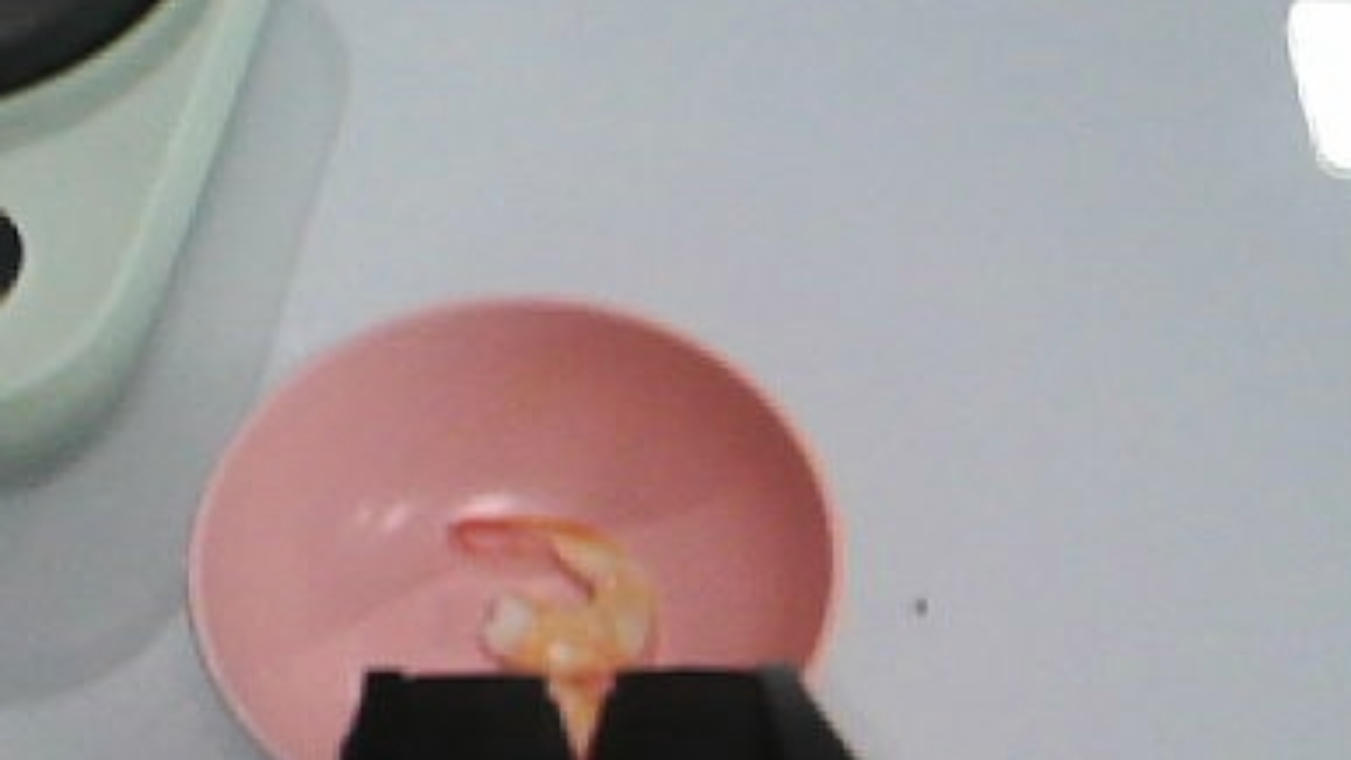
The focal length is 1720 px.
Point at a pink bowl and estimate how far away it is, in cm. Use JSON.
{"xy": [495, 408], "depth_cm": 40.9}
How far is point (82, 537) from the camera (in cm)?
42.7
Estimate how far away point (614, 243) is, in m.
0.49
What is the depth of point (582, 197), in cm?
50.3
